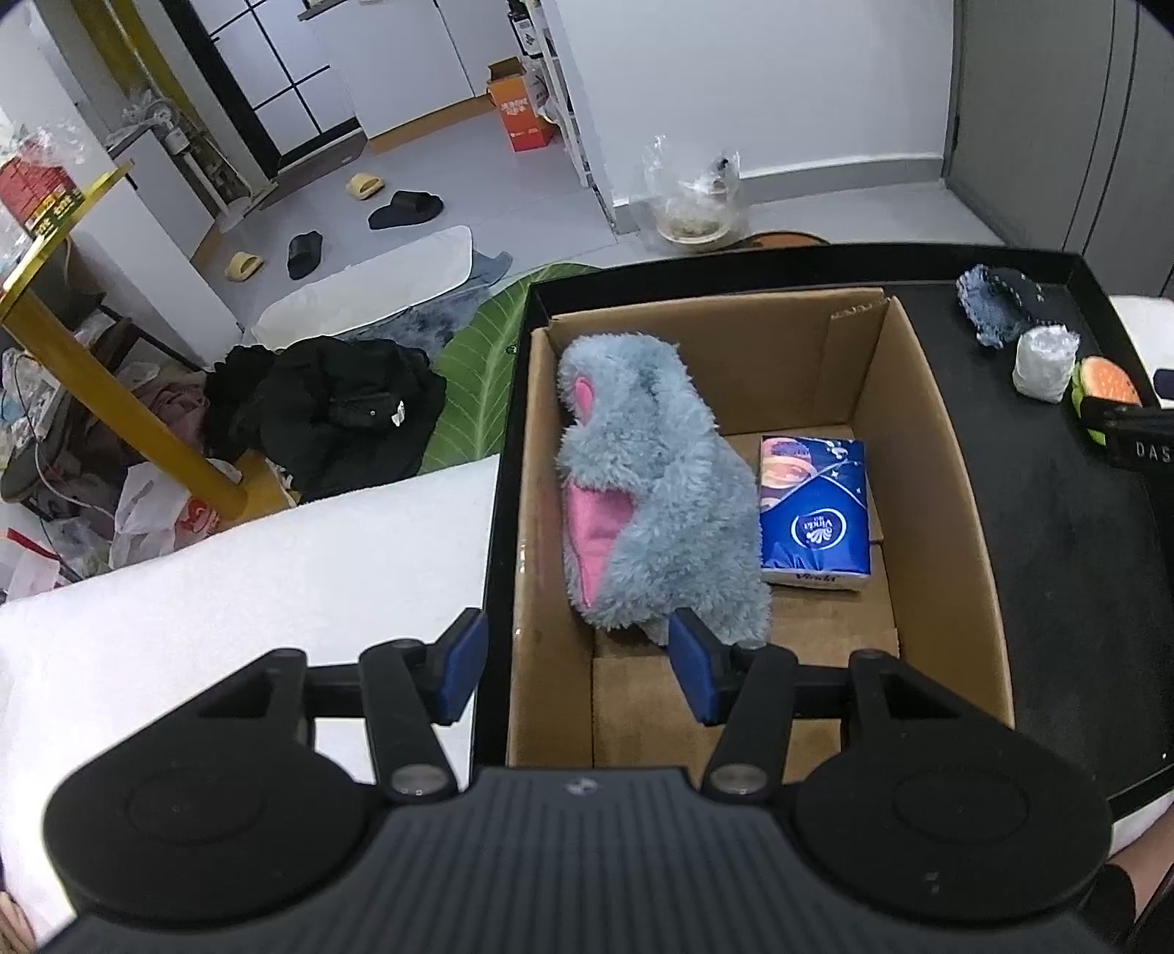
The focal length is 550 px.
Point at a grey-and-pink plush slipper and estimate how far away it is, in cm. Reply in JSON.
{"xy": [660, 483], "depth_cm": 18.1}
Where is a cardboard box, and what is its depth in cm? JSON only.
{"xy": [938, 456], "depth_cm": 16.5}
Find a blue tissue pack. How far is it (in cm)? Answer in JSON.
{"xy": [815, 514], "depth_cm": 22.1}
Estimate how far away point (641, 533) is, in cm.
18.5
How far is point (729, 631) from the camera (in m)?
0.208
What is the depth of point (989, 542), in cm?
22.1
